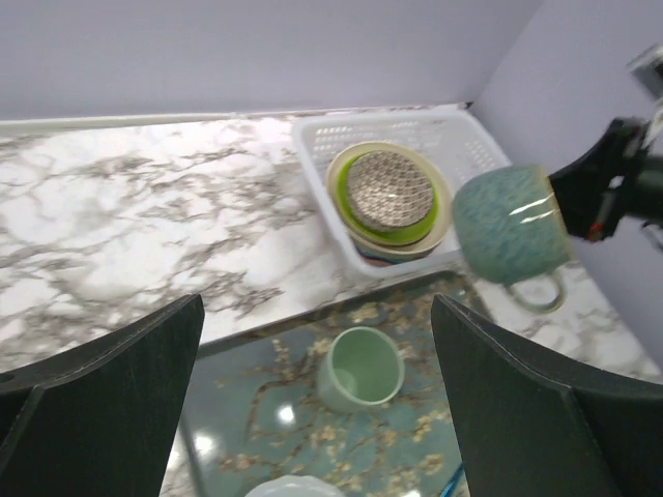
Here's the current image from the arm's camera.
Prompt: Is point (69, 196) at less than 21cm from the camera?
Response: no

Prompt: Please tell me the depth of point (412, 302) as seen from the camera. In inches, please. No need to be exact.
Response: 23in

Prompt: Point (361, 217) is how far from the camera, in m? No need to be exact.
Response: 0.51m

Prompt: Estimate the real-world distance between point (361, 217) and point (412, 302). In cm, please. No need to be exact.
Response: 16cm

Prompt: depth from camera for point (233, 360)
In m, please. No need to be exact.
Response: 0.47m

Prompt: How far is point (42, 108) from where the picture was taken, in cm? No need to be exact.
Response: 57cm

